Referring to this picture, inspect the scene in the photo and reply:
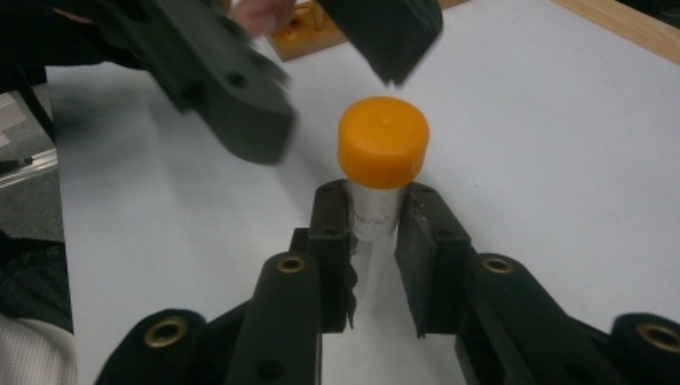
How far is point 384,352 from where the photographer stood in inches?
7.26

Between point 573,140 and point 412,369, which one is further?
point 573,140

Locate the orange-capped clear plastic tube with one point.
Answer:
(382, 151)

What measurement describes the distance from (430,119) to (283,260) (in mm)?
239

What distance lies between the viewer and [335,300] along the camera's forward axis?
0.260 feet

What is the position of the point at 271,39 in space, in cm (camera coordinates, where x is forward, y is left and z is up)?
(33.9, 6.6, 14.9)

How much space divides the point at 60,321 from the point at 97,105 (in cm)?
18.5

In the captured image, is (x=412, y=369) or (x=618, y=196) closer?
(x=412, y=369)

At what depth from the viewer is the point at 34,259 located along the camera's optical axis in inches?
11.51

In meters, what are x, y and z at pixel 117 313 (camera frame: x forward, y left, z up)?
(0.203, 0.130, -0.071)

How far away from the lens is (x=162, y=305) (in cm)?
20.5

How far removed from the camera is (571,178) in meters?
0.242

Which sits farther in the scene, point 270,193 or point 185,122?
point 185,122

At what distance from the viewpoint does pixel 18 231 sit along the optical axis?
1.026 metres

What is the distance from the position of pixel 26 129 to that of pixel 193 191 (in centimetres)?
145.9

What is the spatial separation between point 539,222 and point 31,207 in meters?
1.378

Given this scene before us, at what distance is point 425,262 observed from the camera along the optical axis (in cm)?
7.7

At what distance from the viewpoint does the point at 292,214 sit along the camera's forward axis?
23.7cm
